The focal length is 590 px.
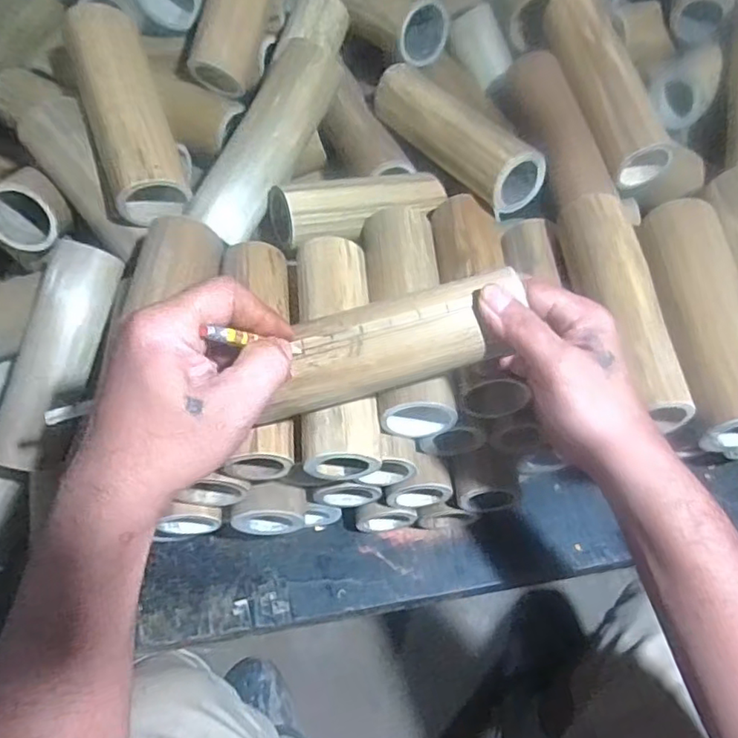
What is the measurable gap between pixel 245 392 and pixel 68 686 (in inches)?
5.66

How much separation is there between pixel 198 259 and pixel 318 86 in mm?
176

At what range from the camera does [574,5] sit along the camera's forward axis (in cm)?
51.4

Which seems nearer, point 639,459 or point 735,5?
point 639,459

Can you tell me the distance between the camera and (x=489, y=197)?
0.472 meters

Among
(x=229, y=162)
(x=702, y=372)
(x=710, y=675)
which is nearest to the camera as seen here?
(x=710, y=675)

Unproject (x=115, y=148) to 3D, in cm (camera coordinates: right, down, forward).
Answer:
(-19.4, -16.9, 49.8)

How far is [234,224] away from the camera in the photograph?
510mm

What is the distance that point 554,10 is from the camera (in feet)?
1.730

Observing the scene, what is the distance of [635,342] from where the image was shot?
37.0cm

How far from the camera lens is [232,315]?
302 millimetres

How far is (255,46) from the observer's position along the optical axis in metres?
0.566

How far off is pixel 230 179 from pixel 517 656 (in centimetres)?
76.9

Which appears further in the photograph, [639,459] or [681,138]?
[681,138]

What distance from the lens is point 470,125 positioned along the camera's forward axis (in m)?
0.477

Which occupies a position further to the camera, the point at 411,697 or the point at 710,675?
the point at 411,697

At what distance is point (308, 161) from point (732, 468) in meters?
0.519

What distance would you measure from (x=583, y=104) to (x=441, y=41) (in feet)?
0.492

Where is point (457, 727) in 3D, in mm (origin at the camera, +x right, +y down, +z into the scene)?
(140, 567, 886)

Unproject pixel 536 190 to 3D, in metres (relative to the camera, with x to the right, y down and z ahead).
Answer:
(0.136, -0.143, 0.484)

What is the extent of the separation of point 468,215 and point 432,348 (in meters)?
0.175

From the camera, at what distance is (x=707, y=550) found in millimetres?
298

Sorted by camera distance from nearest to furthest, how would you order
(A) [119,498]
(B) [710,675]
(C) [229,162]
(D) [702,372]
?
(A) [119,498]
(B) [710,675]
(D) [702,372]
(C) [229,162]
